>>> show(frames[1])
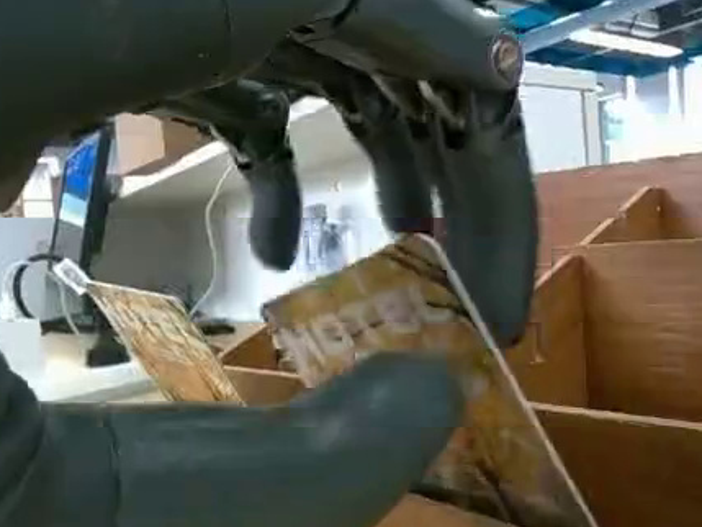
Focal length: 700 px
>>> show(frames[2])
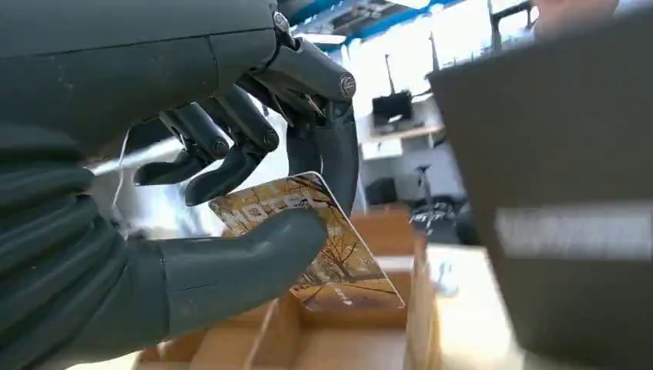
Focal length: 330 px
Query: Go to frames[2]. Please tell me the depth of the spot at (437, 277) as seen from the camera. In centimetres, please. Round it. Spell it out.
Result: thirty-seven centimetres
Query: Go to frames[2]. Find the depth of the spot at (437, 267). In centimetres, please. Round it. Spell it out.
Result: thirty-nine centimetres
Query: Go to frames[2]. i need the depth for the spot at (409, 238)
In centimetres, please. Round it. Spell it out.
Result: twenty-four centimetres
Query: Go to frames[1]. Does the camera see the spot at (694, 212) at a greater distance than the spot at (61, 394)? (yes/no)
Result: no
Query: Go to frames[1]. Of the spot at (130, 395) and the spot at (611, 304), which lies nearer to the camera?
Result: the spot at (611, 304)
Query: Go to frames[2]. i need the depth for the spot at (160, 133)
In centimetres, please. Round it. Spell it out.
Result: sixty centimetres
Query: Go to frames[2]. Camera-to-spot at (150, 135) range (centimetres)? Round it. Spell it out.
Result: fifty-nine centimetres
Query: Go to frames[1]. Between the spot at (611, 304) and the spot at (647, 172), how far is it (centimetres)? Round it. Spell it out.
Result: five centimetres
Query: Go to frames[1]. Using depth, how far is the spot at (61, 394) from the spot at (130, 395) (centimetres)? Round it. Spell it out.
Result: five centimetres
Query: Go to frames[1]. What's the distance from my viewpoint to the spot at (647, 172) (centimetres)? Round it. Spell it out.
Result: twenty-three centimetres
